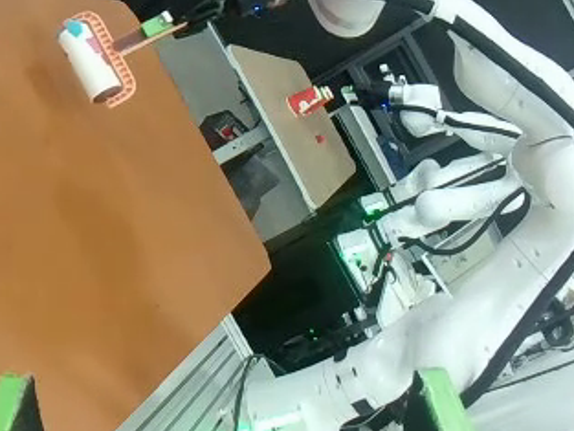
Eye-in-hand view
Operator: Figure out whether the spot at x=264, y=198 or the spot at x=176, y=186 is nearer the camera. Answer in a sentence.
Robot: Between the spot at x=176, y=186 and the spot at x=264, y=198, the one that comes first in depth is the spot at x=176, y=186.
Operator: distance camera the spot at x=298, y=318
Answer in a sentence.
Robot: The distance between the lens and the spot at x=298, y=318 is 228.9 cm.
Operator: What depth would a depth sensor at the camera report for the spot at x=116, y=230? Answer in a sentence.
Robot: The camera is separated from the spot at x=116, y=230 by 77.6 cm.
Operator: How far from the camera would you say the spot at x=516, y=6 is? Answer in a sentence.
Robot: From where the picture was taken, the spot at x=516, y=6 is about 389.9 cm away.
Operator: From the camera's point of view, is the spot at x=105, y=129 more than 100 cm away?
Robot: No
